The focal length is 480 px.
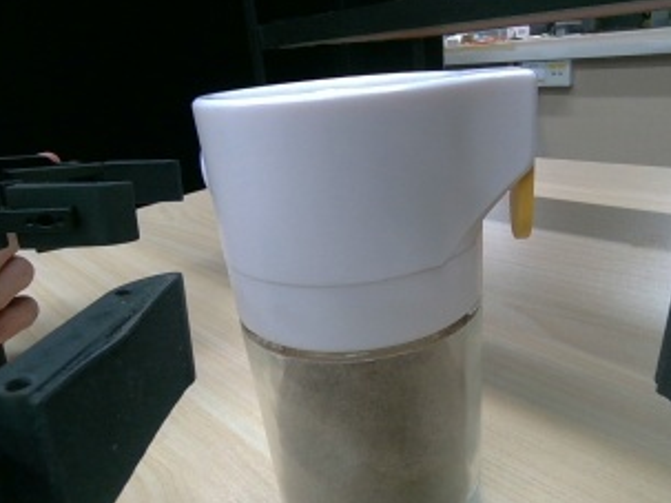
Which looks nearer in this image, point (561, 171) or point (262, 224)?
point (262, 224)

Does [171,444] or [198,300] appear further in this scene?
[198,300]

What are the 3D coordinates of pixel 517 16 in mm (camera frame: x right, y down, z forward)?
(107, -139, 276)

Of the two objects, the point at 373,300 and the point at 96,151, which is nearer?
the point at 373,300

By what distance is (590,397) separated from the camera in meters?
0.22

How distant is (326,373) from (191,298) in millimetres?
294

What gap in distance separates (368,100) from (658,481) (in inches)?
7.37

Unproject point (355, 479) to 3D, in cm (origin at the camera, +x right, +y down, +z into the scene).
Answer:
(0.6, 6.1, 12.7)

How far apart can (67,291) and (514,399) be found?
14.52 inches

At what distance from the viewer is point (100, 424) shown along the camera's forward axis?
71 mm

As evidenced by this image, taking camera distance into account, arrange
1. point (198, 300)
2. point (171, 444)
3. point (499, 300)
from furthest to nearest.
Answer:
1. point (198, 300)
2. point (499, 300)
3. point (171, 444)

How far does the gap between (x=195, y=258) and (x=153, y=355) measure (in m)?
0.39

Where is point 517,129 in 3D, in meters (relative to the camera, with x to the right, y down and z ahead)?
(0.038, -0.025, 0.097)

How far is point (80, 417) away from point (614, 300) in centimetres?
31.4

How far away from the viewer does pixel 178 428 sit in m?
0.24

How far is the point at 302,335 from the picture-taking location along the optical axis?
111 mm

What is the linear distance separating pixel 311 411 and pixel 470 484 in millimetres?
63

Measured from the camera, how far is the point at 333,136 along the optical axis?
0.284 feet

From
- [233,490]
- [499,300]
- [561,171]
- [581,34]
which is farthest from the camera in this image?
[581,34]

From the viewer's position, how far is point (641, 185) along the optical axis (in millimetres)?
503

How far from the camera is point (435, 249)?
3.94 inches

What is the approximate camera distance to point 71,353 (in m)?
0.07

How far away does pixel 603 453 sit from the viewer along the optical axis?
0.19m
